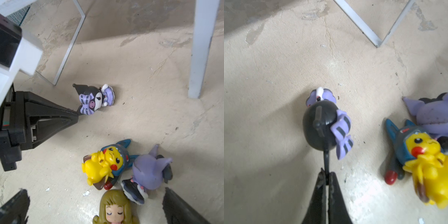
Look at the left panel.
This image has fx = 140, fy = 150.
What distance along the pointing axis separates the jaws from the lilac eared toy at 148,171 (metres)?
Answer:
0.041 metres
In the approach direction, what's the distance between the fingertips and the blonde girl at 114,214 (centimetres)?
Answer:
2.8 centimetres
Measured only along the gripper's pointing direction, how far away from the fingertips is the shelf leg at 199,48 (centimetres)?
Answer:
6.0 centimetres
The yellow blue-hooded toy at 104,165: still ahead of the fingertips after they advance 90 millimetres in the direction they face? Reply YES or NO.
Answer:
NO
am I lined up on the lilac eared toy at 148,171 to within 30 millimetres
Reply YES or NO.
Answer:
NO
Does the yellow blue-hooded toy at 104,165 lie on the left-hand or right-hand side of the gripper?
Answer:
right
